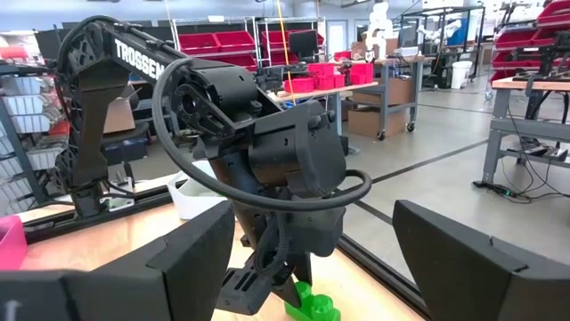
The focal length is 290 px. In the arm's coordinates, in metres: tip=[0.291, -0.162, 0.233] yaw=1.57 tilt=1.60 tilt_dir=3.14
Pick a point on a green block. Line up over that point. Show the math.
Green block: at (317, 307)
Going straight down, the gripper lands: below the image
Offset right in the image ≈ 0.007 m
Offset up in the image ≈ 0.156 m
Image right, in the arm's axes = (cos(yaw), sin(yaw)) = (cos(1.57), sin(1.57)) = (0.001, 1.000)
Image up, in the arm's axes = (-sin(yaw), cos(yaw)) = (-1.000, 0.001)
Move = offset right * image right + offset up * image up = 0.007 * (0.001, 1.000) + 0.156 * (-1.000, 0.001) = (-0.156, 0.007) m
New position = tip + move = (0.291, -0.162) + (-0.156, 0.007) = (0.135, -0.155) m
Length of the move = sqrt((-0.156)^2 + 0.007^2) = 0.156 m
Lined up before the move (within 0.02 m)? 0.156 >= 0.02, so no
